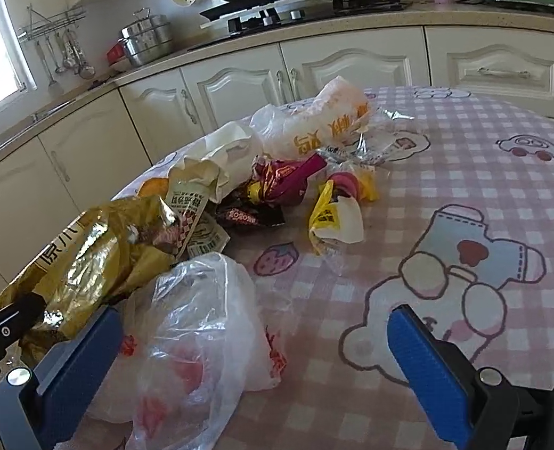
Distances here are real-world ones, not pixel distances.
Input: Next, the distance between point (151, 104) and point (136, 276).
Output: 1.260 metres
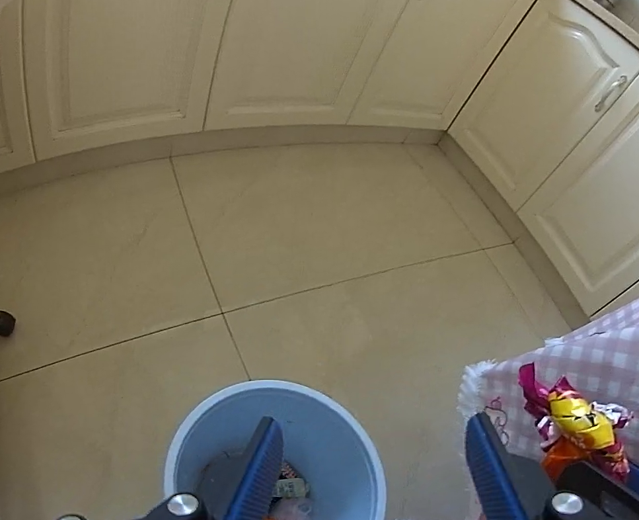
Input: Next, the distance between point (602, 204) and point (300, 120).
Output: 0.868 metres
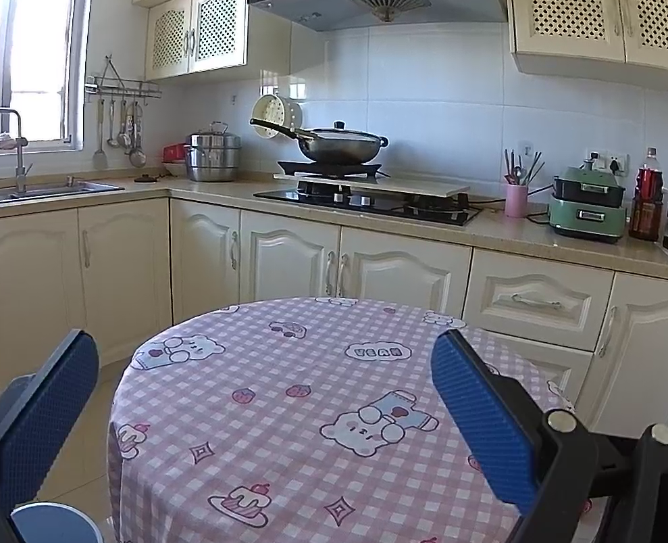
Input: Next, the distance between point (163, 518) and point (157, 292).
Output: 1.520 metres
